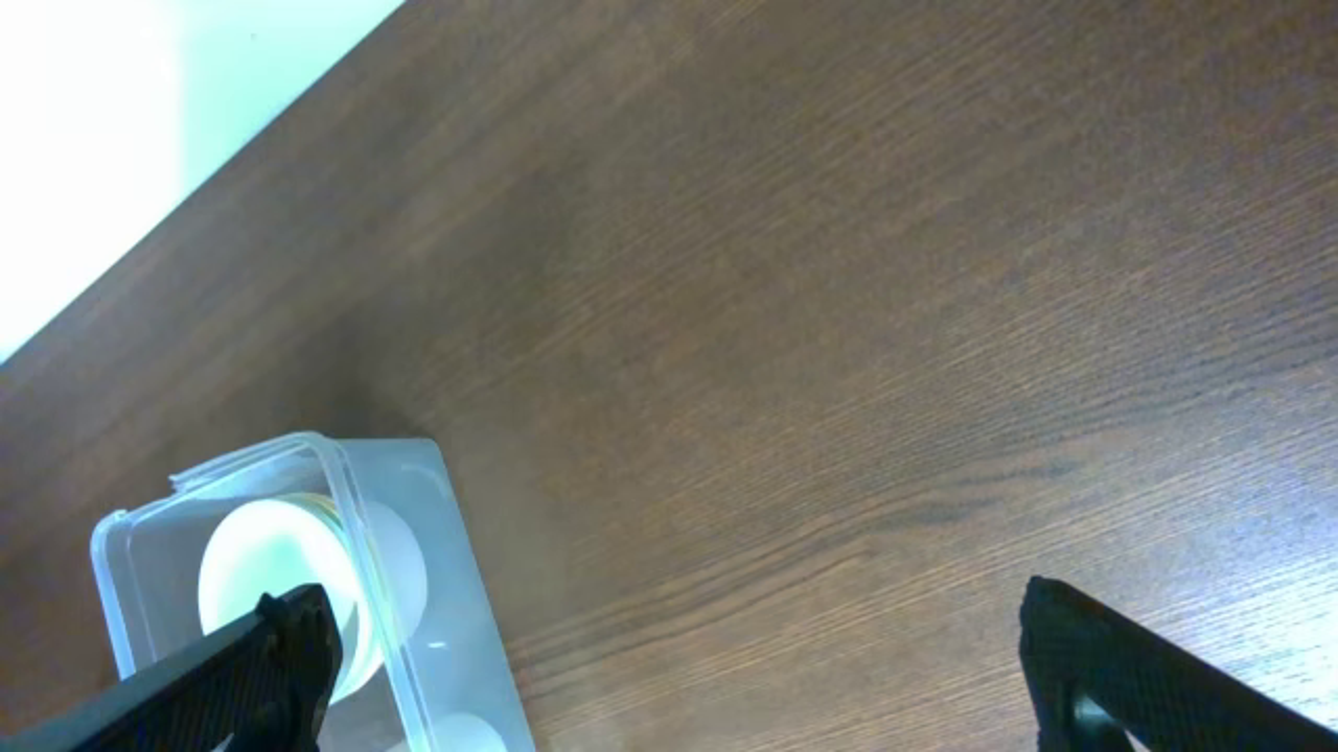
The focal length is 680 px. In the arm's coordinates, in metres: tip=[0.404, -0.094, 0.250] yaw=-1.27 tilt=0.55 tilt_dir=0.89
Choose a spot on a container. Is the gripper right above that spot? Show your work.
Container: pixel (433, 700)
Going straight down, the gripper lands at: (834, 455)
Offset right in the picture ≈ -0.180 m
Offset up in the picture ≈ -0.119 m
Picture right, in the arm's axes = (cos(yaw), sin(yaw)) = (cos(-1.27), sin(-1.27)) = (0.296, -0.955)
Picture up, in the arm's axes = (-sin(yaw), cos(yaw)) = (0.955, 0.296)
Move = offset right * picture right + offset up * picture up = -0.180 * (0.296, -0.955) + (-0.119) * (0.955, 0.296) = (-0.167, 0.137) m
Target = tip + move = (0.404, -0.094) + (-0.167, 0.137) = (0.237, 0.043) m
Length of the move = sqrt((-0.167)^2 + 0.137^2) = 0.216 m
Lined up (within 0.02 m)? 0.216 >= 0.02, so no
